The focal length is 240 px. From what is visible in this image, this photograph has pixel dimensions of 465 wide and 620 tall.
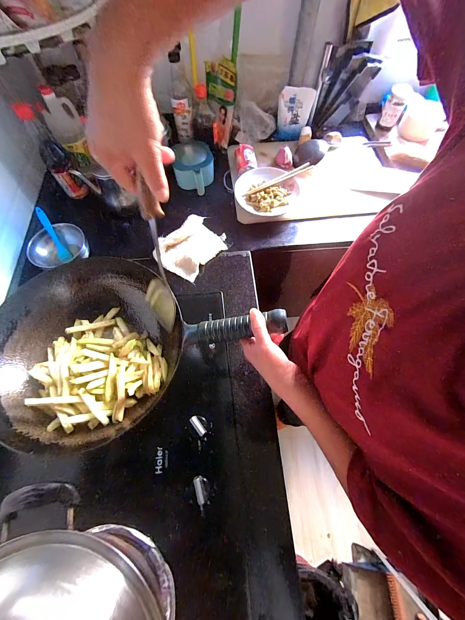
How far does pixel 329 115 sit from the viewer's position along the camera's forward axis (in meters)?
0.855

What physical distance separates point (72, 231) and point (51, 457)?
0.535 metres

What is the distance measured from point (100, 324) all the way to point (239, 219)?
0.469 meters

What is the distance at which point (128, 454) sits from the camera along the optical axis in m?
0.458

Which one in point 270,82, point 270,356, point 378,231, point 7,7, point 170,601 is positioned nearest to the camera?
point 378,231

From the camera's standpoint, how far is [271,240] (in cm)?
70.6

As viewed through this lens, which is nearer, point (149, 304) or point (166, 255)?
point (149, 304)

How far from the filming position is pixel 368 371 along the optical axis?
201 millimetres

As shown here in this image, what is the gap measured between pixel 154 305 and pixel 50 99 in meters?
0.637

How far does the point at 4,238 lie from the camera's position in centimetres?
67.3

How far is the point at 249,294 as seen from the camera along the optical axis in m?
0.624

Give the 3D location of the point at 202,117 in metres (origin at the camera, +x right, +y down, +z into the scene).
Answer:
(-0.092, -0.589, 0.744)

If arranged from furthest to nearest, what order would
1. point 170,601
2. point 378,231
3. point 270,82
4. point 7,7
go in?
point 270,82
point 7,7
point 170,601
point 378,231

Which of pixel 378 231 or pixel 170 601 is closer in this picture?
pixel 378 231

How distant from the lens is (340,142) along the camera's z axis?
80.0cm

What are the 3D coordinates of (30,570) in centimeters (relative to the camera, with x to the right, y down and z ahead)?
(-23.2, 30.0, 28.0)

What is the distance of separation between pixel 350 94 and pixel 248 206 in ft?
1.770

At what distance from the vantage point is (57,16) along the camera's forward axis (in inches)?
21.23

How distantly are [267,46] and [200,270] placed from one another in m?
0.645

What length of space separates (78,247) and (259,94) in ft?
2.513

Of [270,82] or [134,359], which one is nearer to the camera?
[134,359]

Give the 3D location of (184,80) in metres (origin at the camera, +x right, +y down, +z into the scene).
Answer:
(-0.137, -0.654, 0.694)

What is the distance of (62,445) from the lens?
358mm
